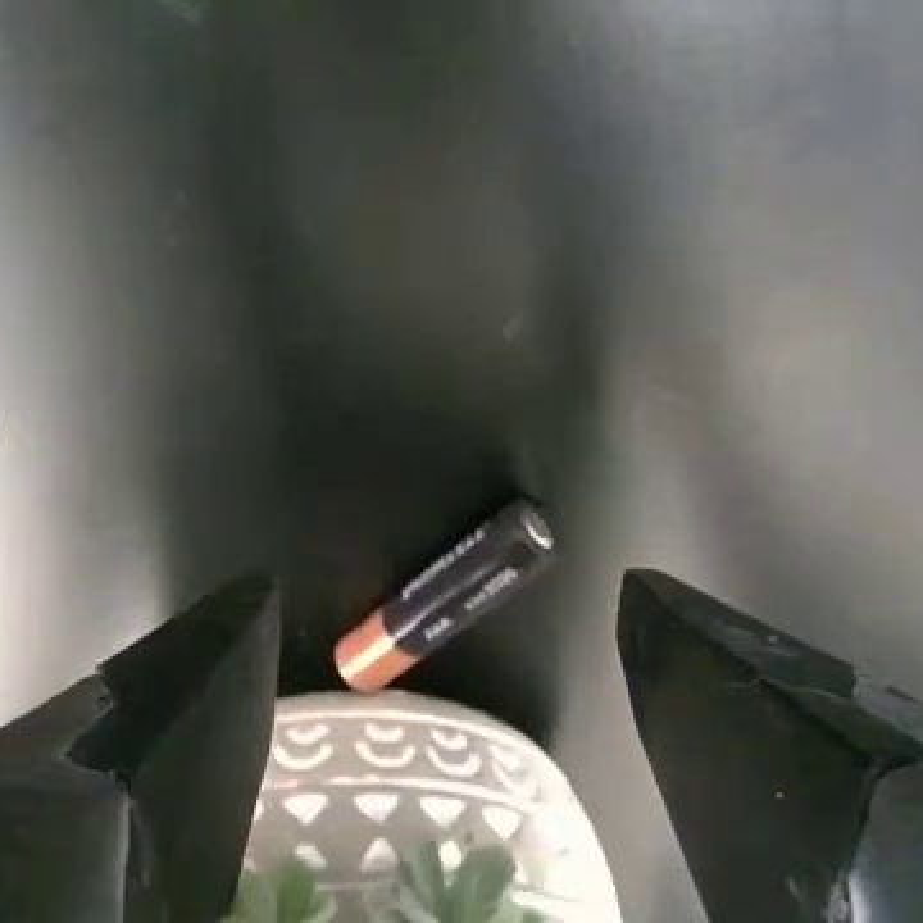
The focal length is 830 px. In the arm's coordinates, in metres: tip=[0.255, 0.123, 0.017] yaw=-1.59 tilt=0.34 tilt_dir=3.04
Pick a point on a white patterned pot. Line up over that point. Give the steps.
White patterned pot: pixel (424, 808)
Spot straight below the gripper: (444, 535)
Offset right in the image ≈ -0.003 m
Offset up in the image ≈ -0.022 m
Image right, in the arm's axes = (cos(yaw), sin(yaw)) = (cos(-1.59), sin(-1.59)) = (-0.019, -1.000)
Image up, in the arm's axes = (-sin(yaw), cos(yaw)) = (1.000, -0.019)
Move = offset right * image right + offset up * image up = -0.003 * (-0.019, -1.000) + (-0.022) * (1.000, -0.019) = (-0.022, 0.003) m
New position = tip + move = (0.255, 0.123) + (-0.022, 0.003) = (0.233, 0.126) m
Length of the move = sqrt((-0.022)^2 + 0.003^2) = 0.022 m
Already lined up (within 0.02 m)? 0.022 >= 0.02, so no
